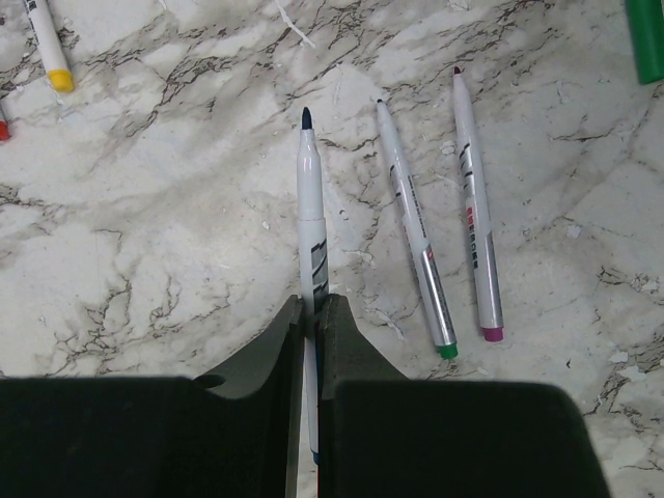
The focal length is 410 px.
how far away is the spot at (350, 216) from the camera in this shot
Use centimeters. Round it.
21cm or so.
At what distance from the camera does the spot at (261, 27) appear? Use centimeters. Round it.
Maybe 20cm.
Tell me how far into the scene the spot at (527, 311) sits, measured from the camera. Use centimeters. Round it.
I'd estimate 20cm.
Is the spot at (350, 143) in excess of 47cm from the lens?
nope
